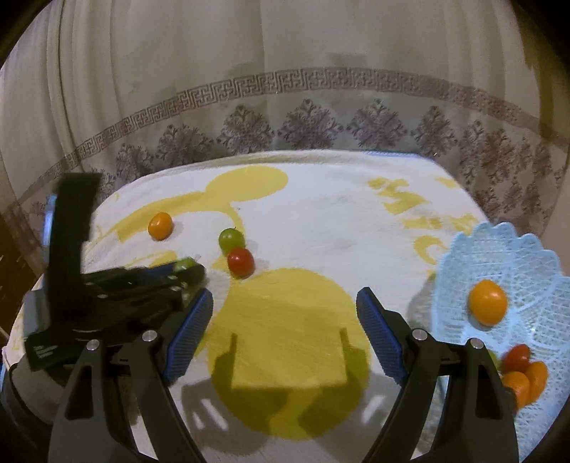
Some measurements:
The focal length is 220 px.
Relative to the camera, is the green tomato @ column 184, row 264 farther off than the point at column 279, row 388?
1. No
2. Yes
2
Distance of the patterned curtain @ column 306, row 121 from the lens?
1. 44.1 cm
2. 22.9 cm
1
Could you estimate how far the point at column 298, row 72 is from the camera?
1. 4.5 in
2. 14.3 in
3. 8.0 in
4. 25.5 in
2
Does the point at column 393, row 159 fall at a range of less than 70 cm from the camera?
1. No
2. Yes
2
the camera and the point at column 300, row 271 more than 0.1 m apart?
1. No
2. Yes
2
